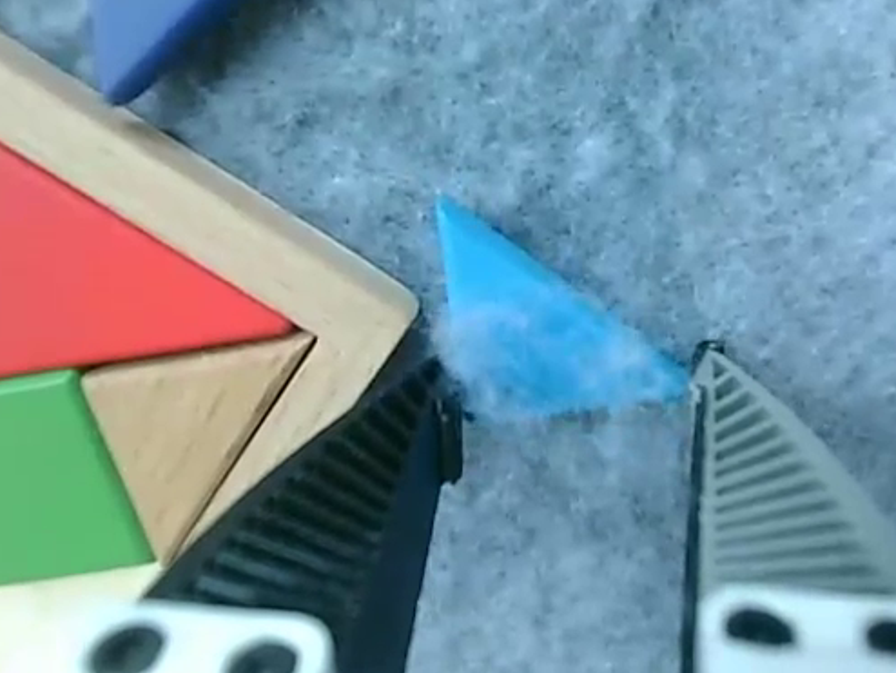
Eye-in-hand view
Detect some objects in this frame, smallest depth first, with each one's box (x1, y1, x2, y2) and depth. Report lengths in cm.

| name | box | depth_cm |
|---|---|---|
| dark blue triangle block | [437, 198, 686, 417] | 11.9 |
| natural wood triangle block | [83, 334, 312, 561] | 12.2 |

